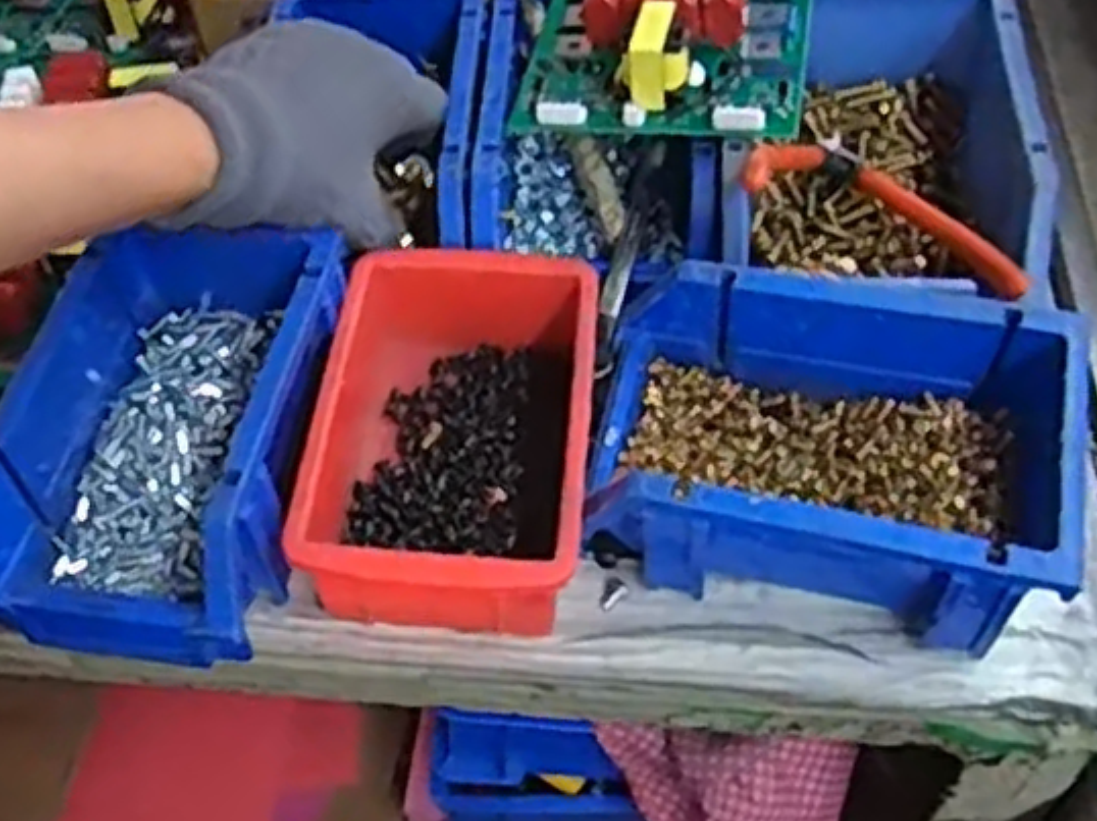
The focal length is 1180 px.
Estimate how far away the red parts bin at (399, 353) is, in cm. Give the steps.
Edge pixels: (439, 248), (439, 628)
True size ≈ 14.4 cm
Size in pixels = 628 − 248 = 380 px
Depth = focal length × true size / size in pixels = 1180 × 14.4 / 380 = 44.7 cm
